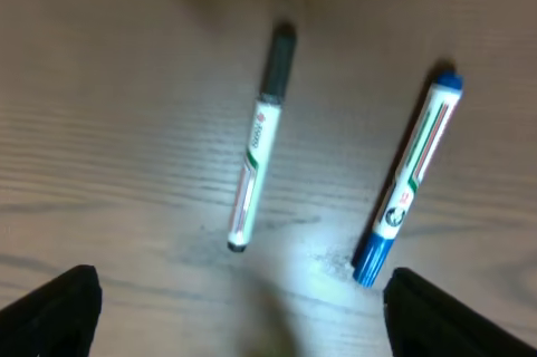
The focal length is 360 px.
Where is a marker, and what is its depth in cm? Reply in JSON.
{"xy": [446, 89], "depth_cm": 19.1}
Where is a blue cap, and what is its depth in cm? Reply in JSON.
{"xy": [372, 259], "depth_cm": 22.7}
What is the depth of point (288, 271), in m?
0.252
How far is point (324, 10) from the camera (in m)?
0.194
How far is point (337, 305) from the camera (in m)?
0.258
